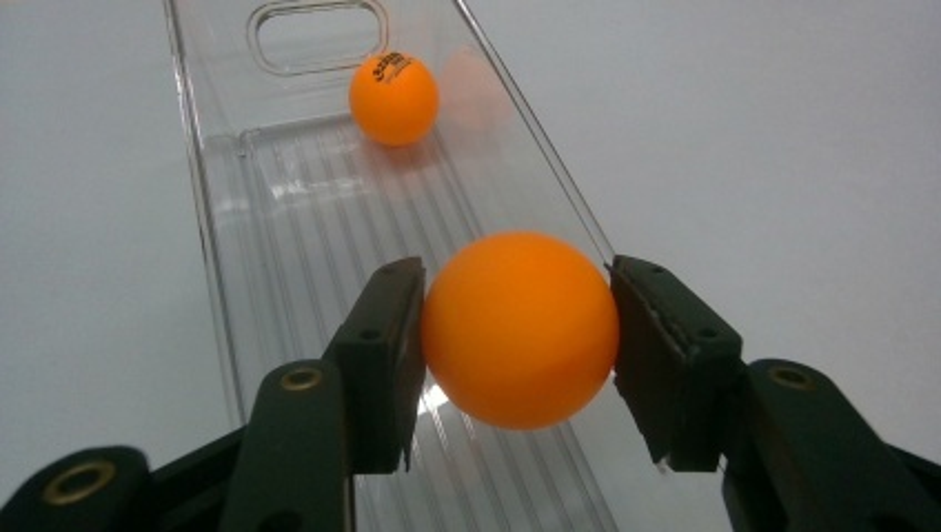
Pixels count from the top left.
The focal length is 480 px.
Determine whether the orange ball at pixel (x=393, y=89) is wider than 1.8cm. Yep
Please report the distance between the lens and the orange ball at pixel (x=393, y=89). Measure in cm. ~19.9cm
